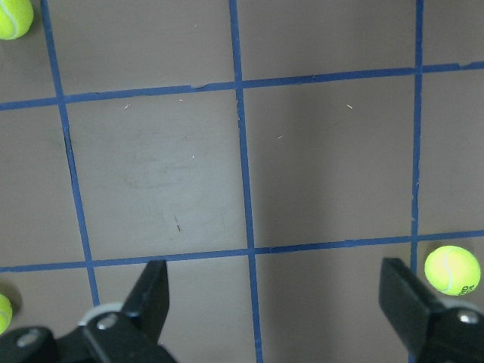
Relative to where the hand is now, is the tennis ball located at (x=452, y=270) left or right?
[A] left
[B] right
B
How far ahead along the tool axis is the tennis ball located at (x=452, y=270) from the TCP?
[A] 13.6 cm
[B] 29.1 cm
B
